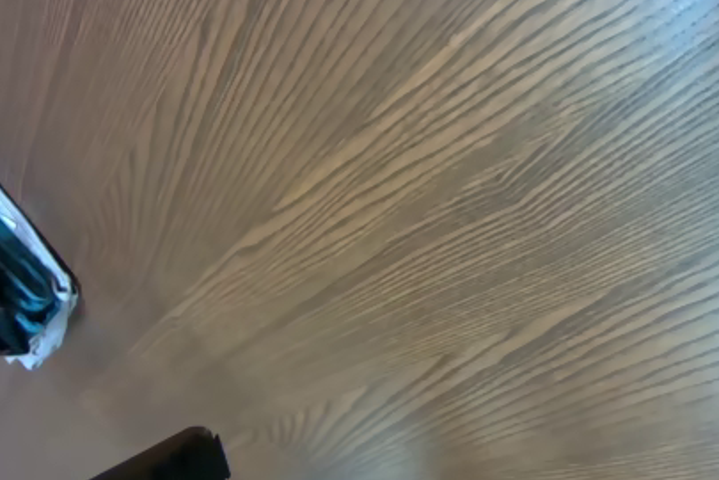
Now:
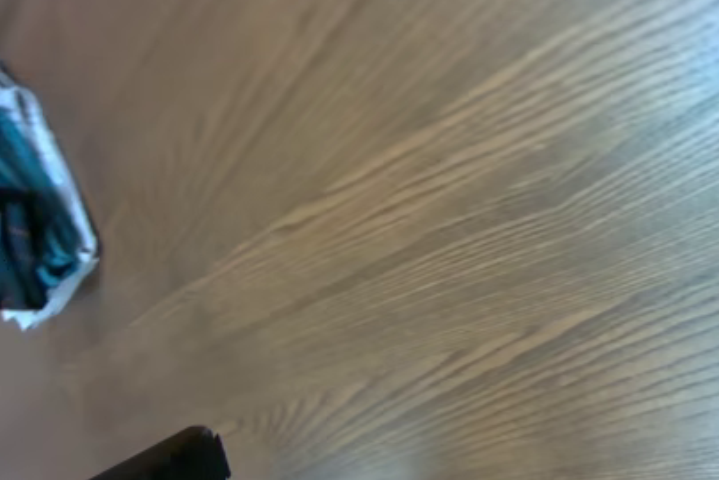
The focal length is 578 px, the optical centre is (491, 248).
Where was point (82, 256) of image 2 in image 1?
[60, 296]
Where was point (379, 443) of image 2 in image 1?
[390, 443]
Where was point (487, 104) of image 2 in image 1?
[419, 100]
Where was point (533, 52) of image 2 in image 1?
[457, 37]
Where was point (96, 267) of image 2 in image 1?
[78, 302]
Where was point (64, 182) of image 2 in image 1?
[18, 224]
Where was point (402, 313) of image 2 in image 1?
[382, 323]
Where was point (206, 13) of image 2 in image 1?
[101, 32]
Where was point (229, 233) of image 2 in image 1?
[193, 259]
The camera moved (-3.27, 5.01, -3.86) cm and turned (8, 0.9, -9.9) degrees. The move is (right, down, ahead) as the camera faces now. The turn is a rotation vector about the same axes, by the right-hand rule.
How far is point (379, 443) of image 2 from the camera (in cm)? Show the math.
Match in image 1: (390, 443)
Lens distortion: small
Without the rotation = (390, 443) rotated by (-8, -0.9, 9.9) degrees = (333, 515)
Parallax in y = 515 - 443 = 72 px
Pixels from centre = 515 - 248 = 267 px
Depth = (focal length * move down - pixels from centre * move ahead) / parallax = (578 * 5.01 - 267 * (-3.86)) / 72 = (2895.78 - (-1030.62)) / 72 = 3926.4 / 72 = 54.5 cm
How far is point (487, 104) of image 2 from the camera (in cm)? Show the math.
Match in image 1: (419, 100)
Lens distortion: small
Without the rotation = (419, 100) rotated by (-8, -0.9, 9.9) degrees = (431, 172)
Parallax in y = 172 - 104 = 68 px
Pixels from centre = 172 - 248 = -76 px
Depth = (focal length * move down - pixels from centre * move ahead) / parallax = (578 * 5.01 - (-76) * (-3.86)) / 68 = (2895.78 - 293.36) / 68 = 2602.42 / 68 = 38.3 cm
